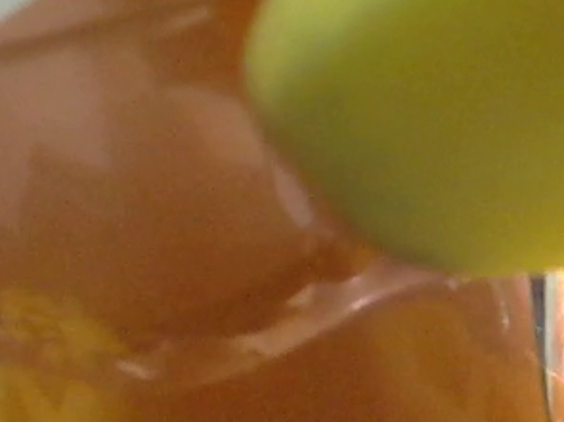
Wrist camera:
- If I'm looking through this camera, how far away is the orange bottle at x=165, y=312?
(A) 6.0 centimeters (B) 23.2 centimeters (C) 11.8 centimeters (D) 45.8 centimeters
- A
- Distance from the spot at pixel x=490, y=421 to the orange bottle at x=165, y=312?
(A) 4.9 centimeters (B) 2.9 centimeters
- B
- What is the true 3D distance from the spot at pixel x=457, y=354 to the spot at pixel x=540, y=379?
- 1.1 centimeters.
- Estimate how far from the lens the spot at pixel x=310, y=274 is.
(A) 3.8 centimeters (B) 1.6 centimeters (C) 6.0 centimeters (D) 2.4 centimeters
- C
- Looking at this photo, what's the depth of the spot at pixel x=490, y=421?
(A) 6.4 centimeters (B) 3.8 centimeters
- A
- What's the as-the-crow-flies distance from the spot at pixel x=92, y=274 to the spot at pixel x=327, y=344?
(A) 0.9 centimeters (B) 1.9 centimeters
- B
